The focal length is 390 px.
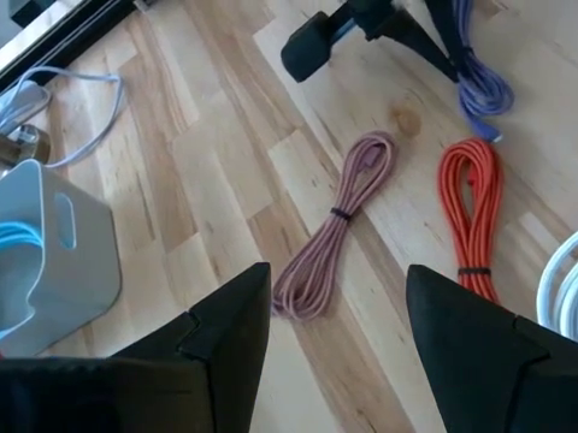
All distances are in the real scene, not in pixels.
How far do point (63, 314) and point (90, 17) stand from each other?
1.401ft

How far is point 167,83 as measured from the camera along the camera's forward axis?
1.494ft

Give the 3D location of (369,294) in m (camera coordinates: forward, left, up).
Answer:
(0.267, -0.056, -0.054)

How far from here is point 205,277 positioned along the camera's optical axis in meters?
0.334

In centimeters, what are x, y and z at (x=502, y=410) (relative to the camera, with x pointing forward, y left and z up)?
(6.2, -3.5, -3.2)

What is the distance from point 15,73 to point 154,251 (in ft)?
1.444

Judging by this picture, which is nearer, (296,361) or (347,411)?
(347,411)

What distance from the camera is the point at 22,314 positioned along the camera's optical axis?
410 mm

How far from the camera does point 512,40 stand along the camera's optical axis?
0.287m

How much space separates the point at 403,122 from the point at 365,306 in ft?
0.480

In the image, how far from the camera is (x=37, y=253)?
0.426m

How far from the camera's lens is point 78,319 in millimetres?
357

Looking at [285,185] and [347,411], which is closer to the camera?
[347,411]

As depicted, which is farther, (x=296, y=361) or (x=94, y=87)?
(x=94, y=87)

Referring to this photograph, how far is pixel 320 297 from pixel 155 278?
163 mm

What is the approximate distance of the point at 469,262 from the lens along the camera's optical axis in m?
0.235

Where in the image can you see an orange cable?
[471,211]

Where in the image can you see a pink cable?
(338, 229)

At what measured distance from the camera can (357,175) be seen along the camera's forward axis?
29.8 cm
